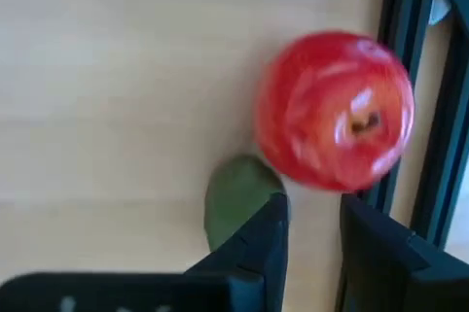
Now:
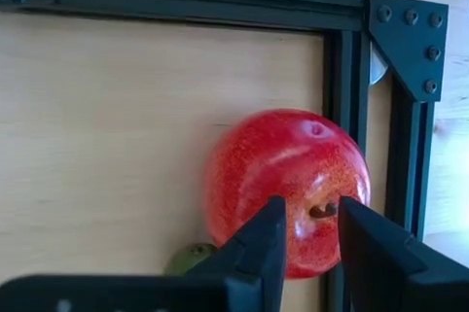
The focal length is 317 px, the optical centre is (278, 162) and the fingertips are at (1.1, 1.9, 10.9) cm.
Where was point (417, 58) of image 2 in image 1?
out of view
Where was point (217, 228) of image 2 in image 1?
[265, 137]
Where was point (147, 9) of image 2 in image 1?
out of view
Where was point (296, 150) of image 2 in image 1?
[347, 66]
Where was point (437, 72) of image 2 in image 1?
out of view
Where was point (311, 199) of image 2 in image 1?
[354, 114]
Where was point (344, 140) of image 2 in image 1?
[396, 64]
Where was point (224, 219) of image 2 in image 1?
[272, 128]
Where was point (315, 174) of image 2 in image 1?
[363, 89]
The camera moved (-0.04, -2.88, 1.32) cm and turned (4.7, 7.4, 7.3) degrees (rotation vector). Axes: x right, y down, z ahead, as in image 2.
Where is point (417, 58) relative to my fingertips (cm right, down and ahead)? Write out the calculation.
In image 1: out of view, so can't triangulate
Estimated depth ≈ 18.8 cm
Right of the camera ≈ 8.4 cm
Down from the camera ≈ -6.2 cm
From the fingertips = (right, down, depth) − fingertips = (8.4, -6.2, 18.8) − (1.1, 1.9, 10.9) = (7.3, -8.1, 7.9) cm
If I closed now, would that point be between the fingertips? no
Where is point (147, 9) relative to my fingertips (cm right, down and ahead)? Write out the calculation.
In image 1: out of view, so can't triangulate
Estimated depth ≈ 14.2 cm
Right of the camera = (x − centre x) × depth ÷ focal length = (147 − 278) × 14.2 ÷ 317 = -5.9 cm
Down from the camera = (y − centre y) × depth ÷ focal length = (9 − 162) × 14.2 ÷ 317 = -6.9 cm
From the fingertips = (right, down, depth) − fingertips = (-5.9, -6.9, 14.2) − (1.1, 1.9, 10.9) = (-7.0, -8.8, 3.3) cm
If I closed now, would that point be between the fingertips? no
